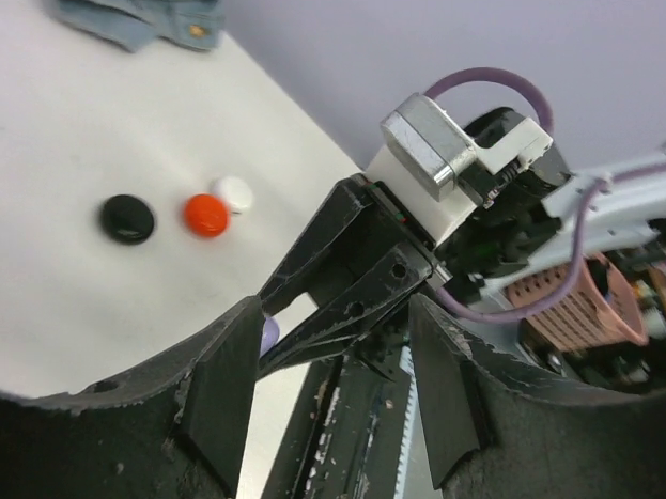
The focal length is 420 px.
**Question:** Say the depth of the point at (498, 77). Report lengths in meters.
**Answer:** 0.208

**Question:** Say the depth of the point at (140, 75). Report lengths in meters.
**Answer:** 0.480

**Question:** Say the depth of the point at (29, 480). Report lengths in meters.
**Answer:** 0.043

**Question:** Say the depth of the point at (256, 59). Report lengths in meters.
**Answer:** 0.708

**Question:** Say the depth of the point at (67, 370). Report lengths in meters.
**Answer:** 0.308

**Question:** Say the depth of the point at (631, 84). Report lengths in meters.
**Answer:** 0.584

